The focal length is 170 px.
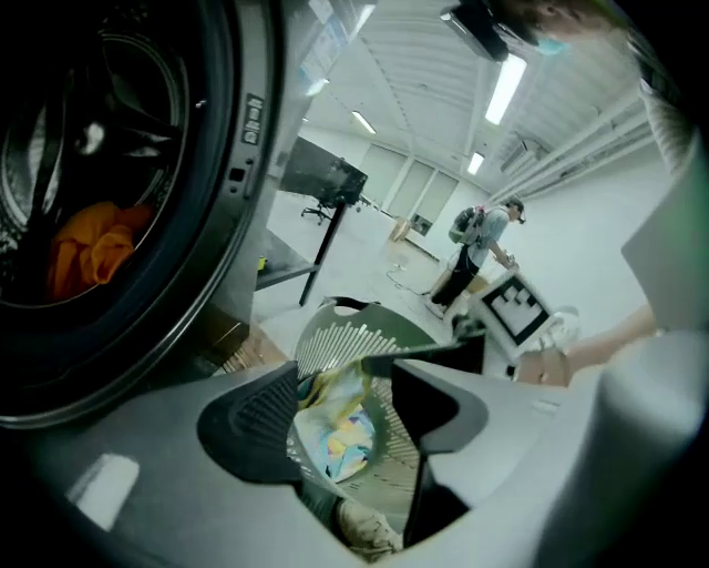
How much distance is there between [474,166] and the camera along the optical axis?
2746 millimetres

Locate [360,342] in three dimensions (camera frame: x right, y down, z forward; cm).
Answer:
(2.5, 15.0, 40.3)

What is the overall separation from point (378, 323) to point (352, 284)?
123.8 centimetres

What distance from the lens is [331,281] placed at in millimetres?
1504

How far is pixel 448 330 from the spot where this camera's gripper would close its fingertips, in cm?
196.1

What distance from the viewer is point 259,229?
25.4 centimetres

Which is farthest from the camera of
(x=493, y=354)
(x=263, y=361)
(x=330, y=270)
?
(x=330, y=270)

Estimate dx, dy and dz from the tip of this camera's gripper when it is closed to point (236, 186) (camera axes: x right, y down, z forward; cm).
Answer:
(-15.0, -17.2, 5.8)

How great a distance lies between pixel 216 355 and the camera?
0.311m

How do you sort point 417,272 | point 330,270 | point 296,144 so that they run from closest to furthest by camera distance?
point 296,144 < point 330,270 < point 417,272

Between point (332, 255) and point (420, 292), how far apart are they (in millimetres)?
1263

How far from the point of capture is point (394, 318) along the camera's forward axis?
0.371 metres

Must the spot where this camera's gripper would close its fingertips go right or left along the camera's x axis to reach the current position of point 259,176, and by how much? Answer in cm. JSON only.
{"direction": "left", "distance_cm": 12.8}

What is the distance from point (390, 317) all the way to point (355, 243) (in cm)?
236.9

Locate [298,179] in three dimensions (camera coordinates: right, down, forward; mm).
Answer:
(-144, -286, 411)

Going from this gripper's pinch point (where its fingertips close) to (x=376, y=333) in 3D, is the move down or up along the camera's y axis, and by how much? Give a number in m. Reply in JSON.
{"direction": "down", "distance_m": 0.070}

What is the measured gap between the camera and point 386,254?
9.289 feet

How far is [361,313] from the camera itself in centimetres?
36.1

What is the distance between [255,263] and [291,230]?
2.009m

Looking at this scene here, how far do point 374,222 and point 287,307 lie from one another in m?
2.314

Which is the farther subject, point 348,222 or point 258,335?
point 348,222

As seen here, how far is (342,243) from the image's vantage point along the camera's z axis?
2.399 m

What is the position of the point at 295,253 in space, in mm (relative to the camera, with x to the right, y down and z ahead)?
(-300, -156, 875)

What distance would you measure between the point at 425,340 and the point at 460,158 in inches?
186.97

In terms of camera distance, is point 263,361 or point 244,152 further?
point 263,361

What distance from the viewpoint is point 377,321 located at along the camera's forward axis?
37.6cm

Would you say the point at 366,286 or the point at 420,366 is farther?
the point at 366,286
